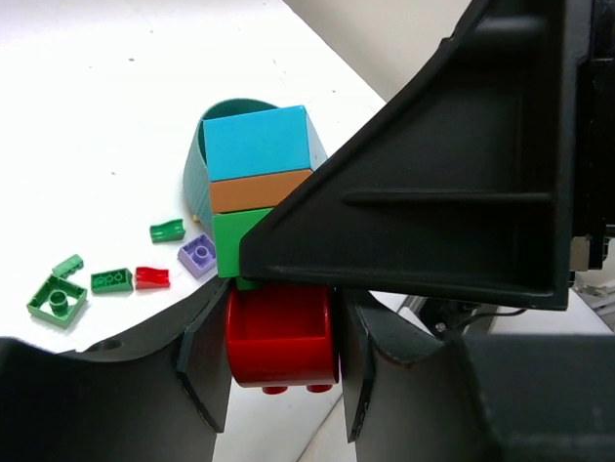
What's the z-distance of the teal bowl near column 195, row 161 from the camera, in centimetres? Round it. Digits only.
36

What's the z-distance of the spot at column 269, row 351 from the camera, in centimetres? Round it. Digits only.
11

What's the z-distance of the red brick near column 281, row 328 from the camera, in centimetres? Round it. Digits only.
12

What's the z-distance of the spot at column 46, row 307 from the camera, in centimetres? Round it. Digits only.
31

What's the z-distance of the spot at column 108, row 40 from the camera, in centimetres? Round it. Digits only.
50

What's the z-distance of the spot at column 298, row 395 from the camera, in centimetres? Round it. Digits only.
39

